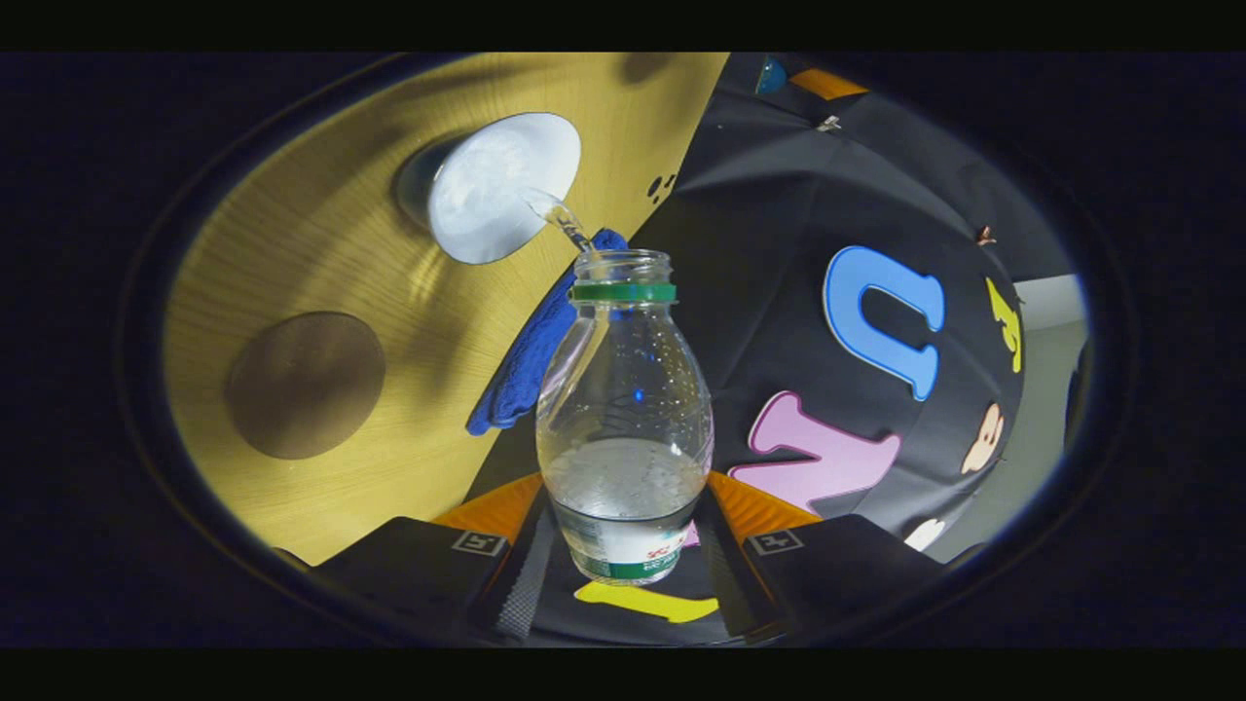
Looking at the picture, what's the actual width of the bottle in centimetres? Just the number.
Answer: 6.0
